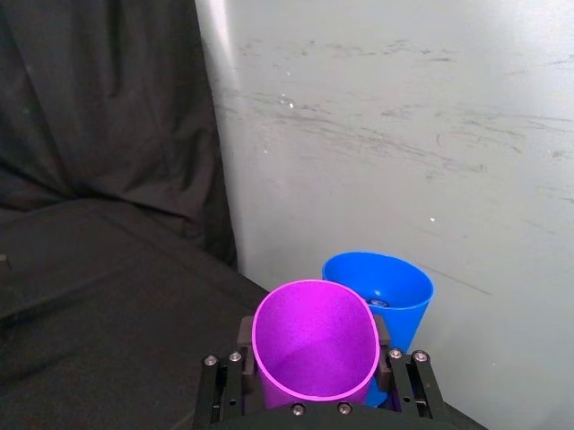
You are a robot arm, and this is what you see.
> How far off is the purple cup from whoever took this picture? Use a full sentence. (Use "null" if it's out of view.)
The purple cup has a depth from the camera of 17.2 cm.
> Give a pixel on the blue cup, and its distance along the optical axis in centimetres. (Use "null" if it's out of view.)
<385, 282>, 29.1 cm
